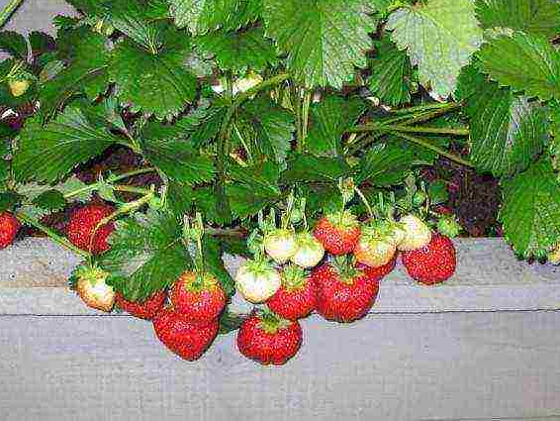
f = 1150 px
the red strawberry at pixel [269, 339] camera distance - 0.637 metres
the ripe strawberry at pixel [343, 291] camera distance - 0.623 metres
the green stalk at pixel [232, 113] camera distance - 0.619 metres
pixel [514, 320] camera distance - 0.684 metres
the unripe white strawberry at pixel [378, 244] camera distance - 0.615 metres
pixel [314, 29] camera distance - 0.535 metres
